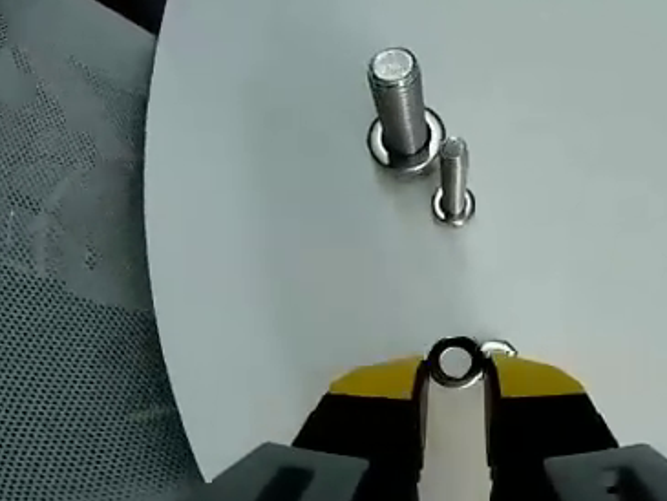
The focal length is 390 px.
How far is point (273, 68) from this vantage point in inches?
9.11

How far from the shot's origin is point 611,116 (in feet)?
0.528

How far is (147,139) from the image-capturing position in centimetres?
24.9

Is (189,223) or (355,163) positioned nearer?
(355,163)

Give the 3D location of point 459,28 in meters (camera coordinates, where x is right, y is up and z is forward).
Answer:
(0.073, 0.138, 0.202)

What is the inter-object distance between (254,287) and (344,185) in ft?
0.228

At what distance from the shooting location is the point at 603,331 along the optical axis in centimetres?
14.1

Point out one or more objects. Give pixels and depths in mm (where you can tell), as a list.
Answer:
- thin threaded stud (454, 180): 132 mm
- washer (455, 364)

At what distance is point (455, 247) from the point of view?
0.171 m

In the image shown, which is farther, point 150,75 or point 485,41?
point 150,75

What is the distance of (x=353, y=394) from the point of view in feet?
0.307

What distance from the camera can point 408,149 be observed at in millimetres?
164

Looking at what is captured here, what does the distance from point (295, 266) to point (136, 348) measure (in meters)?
0.128

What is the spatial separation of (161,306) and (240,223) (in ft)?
0.227

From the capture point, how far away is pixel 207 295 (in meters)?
0.202

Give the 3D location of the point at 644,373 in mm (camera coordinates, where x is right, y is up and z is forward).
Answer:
(136, -65, 130)

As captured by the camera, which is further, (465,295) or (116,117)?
(116,117)

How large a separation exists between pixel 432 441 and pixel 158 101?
11.01 inches
